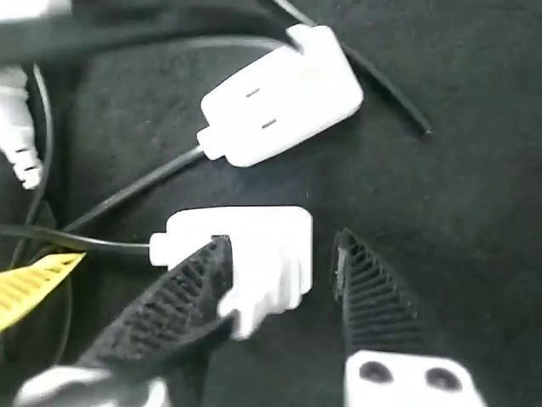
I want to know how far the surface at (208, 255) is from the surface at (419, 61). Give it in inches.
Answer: 4.0 in
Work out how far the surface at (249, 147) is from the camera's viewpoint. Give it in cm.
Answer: 13.6 cm
